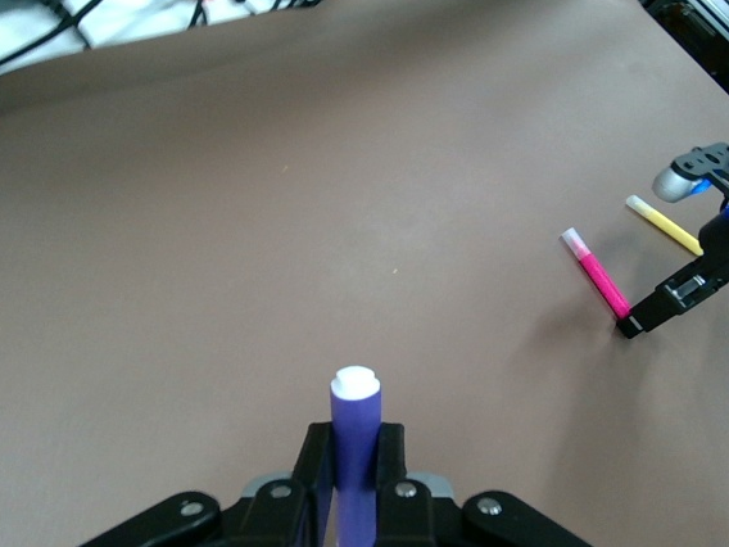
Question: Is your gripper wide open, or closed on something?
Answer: Closed on something

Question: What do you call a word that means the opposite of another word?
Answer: A word that means the opposite of another is called an antonym.

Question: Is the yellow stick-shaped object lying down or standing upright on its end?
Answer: Lying down

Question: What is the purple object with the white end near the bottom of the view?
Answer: It looks like a purple marker with a white tip.

Question: Can you estimate how far the spot at pixel x=644, y=389 is from the magenta pen near x=596, y=275? Round it.
Answer: distance from the magenta pen near x=596, y=275 to the spot at pixel x=644, y=389 is roughly 12 cm

